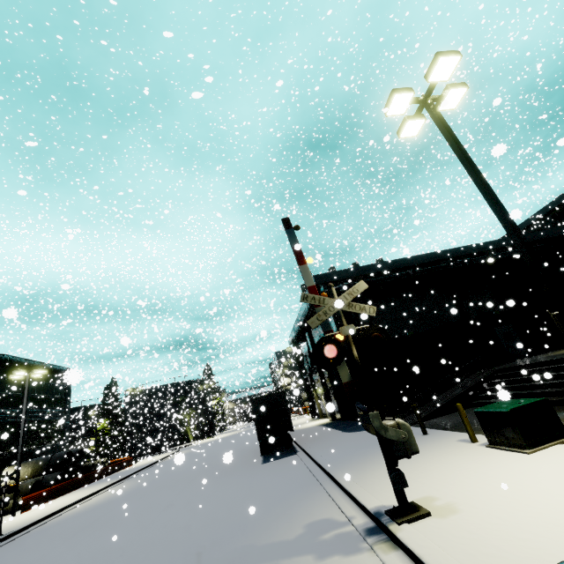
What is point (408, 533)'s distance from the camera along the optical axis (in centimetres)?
494

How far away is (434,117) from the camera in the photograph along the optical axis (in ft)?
26.9

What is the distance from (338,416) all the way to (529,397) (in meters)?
16.0

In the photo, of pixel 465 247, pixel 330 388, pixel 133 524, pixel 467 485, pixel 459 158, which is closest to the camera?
pixel 467 485

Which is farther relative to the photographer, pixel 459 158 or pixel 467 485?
pixel 459 158

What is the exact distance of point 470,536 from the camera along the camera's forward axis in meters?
4.51

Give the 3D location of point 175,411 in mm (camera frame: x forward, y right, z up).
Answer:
(58125, -21888, -26610)

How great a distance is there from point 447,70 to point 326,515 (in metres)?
12.3

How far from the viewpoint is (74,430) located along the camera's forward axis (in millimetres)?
56656

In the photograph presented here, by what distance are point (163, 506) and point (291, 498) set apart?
7.26m

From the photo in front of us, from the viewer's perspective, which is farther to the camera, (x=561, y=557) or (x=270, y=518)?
(x=270, y=518)

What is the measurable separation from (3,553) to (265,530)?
13.1 metres

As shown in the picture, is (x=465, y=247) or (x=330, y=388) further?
(x=330, y=388)

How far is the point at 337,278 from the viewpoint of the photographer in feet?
69.4

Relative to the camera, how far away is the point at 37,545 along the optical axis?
1186cm

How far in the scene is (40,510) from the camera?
19.2m

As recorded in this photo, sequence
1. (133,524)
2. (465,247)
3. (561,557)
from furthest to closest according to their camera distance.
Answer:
(465,247) > (133,524) > (561,557)

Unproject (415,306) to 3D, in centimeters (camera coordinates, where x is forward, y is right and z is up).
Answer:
(2172, 1028, -187)

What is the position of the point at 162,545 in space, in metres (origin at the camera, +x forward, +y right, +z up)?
(8.27, -3.50, -7.72)

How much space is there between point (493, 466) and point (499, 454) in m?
0.97

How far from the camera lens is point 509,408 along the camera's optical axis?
760cm

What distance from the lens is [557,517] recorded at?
439cm

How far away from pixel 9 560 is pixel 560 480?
18023mm
